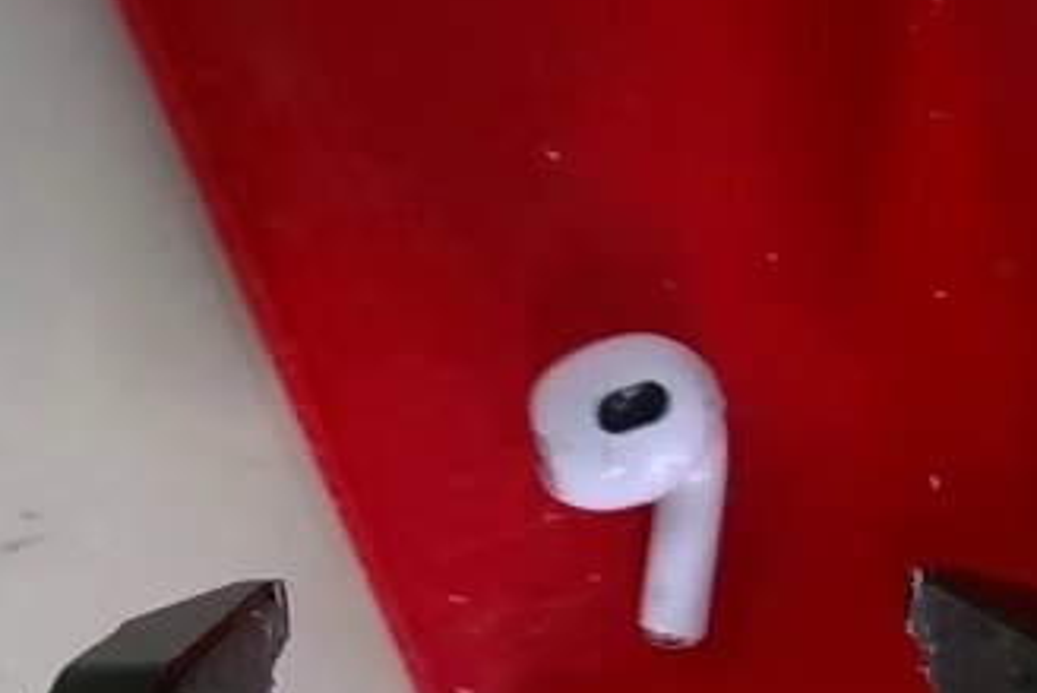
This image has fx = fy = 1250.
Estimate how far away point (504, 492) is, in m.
0.15
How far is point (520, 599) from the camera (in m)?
0.15
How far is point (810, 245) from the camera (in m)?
0.16
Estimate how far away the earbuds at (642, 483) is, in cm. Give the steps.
Physical span ≈ 3.8 cm
Edge pixels: (612, 340), (676, 647)
Span in the image = √((676 − 612)² + (647 − 340)²) = 314 px
Depth = focal length × physical span / span in the image = 1250 × 3.8 / 314 = 15.1 cm
